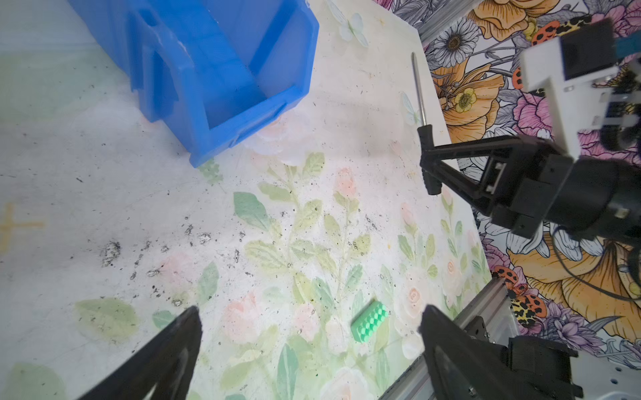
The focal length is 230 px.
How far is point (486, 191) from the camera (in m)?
0.210
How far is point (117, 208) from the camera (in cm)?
19.1
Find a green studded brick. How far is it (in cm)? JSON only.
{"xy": [372, 315], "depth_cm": 30.7}
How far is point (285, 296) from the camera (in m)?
0.257
